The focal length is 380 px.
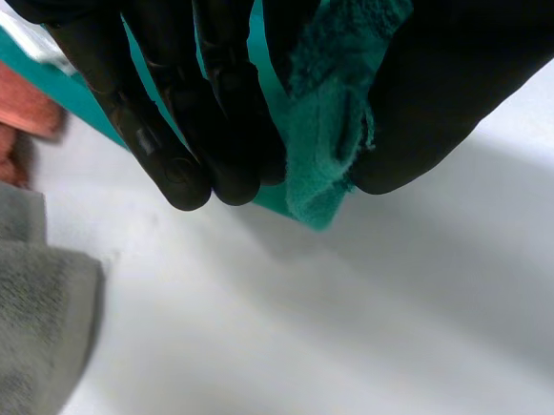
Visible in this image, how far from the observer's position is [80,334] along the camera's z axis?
0.236 m

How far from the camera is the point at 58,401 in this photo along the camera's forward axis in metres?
0.231

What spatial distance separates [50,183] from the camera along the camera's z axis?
0.268m

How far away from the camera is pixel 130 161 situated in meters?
0.247

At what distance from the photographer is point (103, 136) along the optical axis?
25.8 cm

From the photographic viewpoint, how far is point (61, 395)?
0.760ft

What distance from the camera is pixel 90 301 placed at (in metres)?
0.240

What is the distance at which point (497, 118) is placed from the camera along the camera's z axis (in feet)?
0.561

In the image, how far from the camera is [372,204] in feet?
0.604
